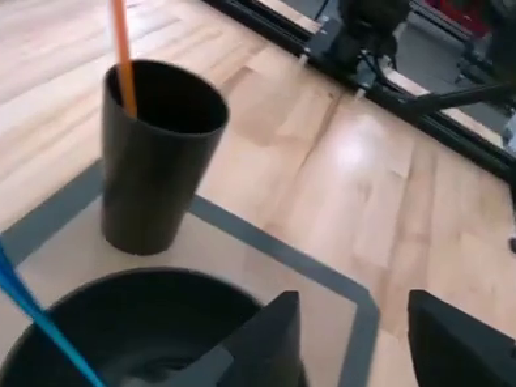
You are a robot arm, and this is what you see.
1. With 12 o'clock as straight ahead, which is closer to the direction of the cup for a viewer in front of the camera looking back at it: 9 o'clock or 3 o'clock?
3 o'clock
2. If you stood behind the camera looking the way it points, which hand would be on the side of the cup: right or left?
left
